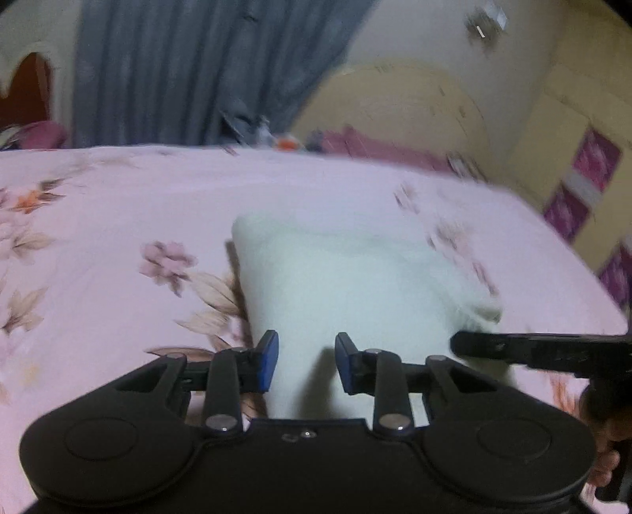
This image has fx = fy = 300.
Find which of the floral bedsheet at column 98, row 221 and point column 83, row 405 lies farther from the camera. The floral bedsheet at column 98, row 221.
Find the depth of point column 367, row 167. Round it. Roughly 53 cm from the viewpoint.
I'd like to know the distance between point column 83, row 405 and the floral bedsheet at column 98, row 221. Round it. Looks like 26 cm.
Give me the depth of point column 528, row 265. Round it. Maybe 49 cm.
